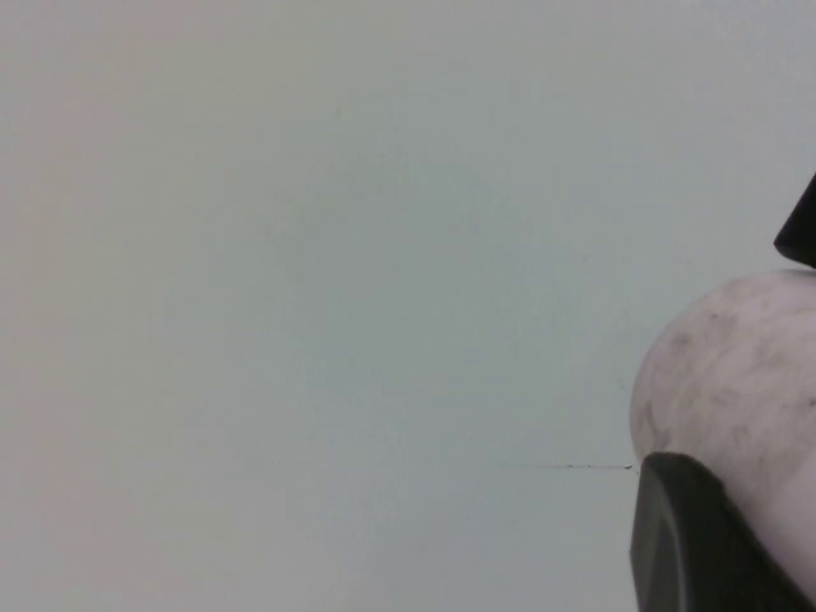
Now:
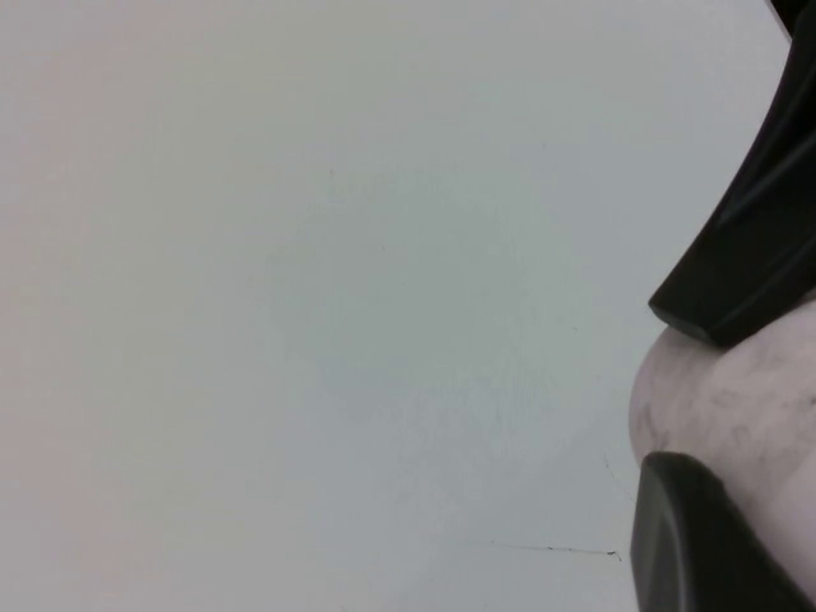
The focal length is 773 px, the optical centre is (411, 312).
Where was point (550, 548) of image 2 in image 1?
[574, 470]
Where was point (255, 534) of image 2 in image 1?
[296, 472]
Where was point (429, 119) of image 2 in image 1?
[438, 54]
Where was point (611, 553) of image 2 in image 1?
[628, 468]
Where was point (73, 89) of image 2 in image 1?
[78, 44]
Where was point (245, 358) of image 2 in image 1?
[272, 307]
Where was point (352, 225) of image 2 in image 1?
[368, 168]
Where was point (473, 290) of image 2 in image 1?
[491, 227]
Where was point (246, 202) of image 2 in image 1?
[261, 150]
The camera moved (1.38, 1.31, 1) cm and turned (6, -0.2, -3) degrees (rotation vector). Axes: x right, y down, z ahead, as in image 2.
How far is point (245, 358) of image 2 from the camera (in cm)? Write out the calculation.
In image 1: (272, 307)
Lens distortion: small
With the camera's turn undone = (272, 307) rotated by (-6, 0.2, 3) degrees = (273, 381)
Parallax in x = 273 - 245 = 28 px
Pixels from centre = 273 - 411 = -138 px
Depth = (focal length * move right - pixels from centre * move ahead) / parallax = (773 * 1.38 - (-138) * 1) / 28 = (1066.74 - (-138)) / 28 = 1204.74 / 28 = 43.0 cm
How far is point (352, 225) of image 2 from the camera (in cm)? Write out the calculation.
In image 1: (368, 168)
Lens distortion: small
With the camera's turn undone = (368, 168) rotated by (-6, 0.2, 3) degrees = (377, 248)
Parallax in x = 377 - 352 = 25 px
Pixels from centre = 377 - 411 = -34 px
Depth = (focal length * move right - pixels from centre * move ahead) / parallax = (773 * 1.38 - (-34) * 1) / 25 = (1066.74 - (-34)) / 25 = 1100.74 / 25 = 44.0 cm
